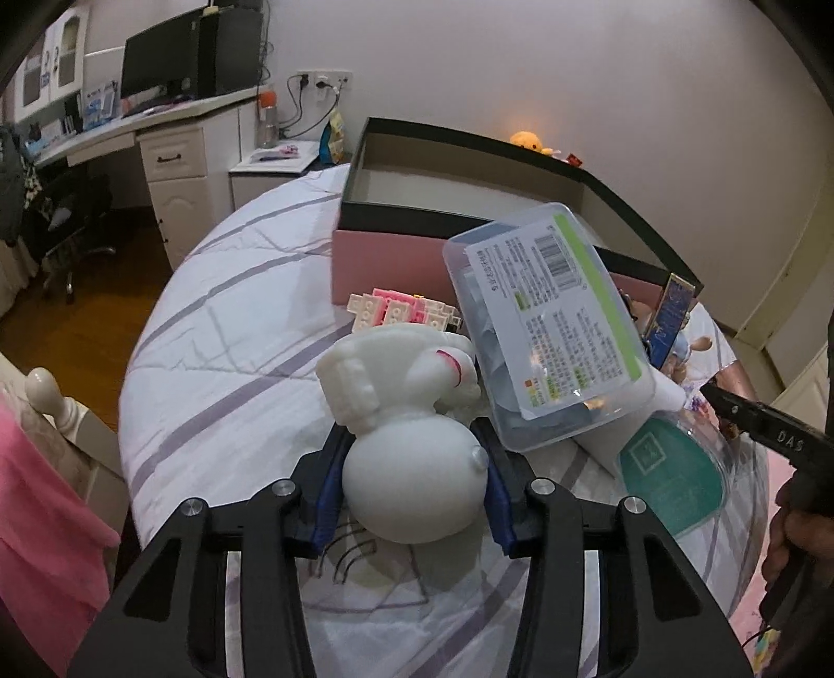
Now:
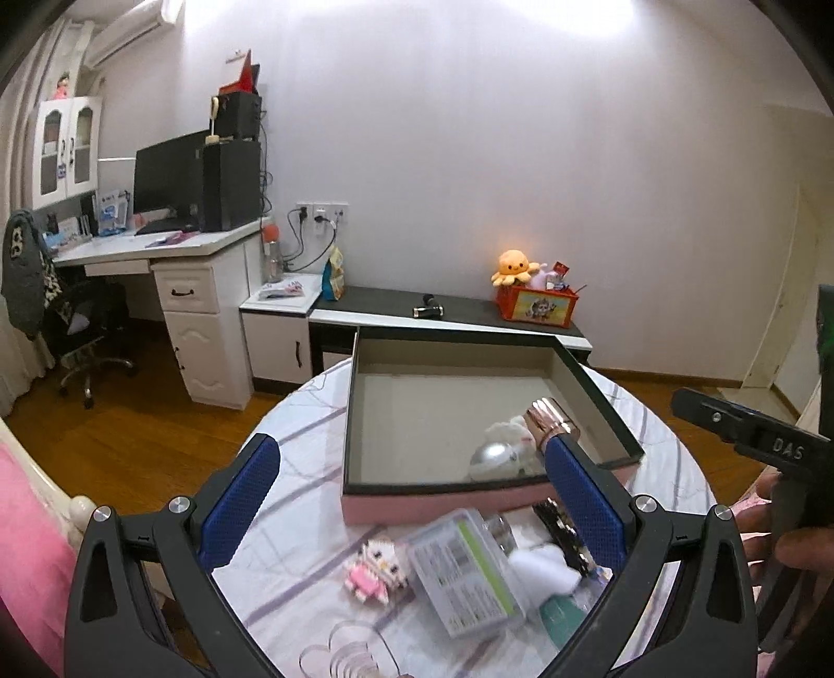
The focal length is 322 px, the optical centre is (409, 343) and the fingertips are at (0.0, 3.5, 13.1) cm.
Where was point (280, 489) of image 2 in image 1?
[247, 262]
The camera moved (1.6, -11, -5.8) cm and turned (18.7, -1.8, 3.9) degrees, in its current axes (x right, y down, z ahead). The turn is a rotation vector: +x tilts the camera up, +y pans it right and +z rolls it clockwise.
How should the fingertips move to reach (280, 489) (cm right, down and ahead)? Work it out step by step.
Same point in image 1: (247, 262)
Lens distortion: too large to triangulate
Depth by eye ≈ 24.2 cm
Right of the camera ≈ -11.1 cm
Down from the camera ≈ 12.7 cm
From the fingertips = (right, down, depth) - fingertips = (-11.1, 12.7, 24.2) - (0.0, 3.5, 13.1) = (-11.1, 9.2, 11.1) cm
Is that point where the fingertips would close? no
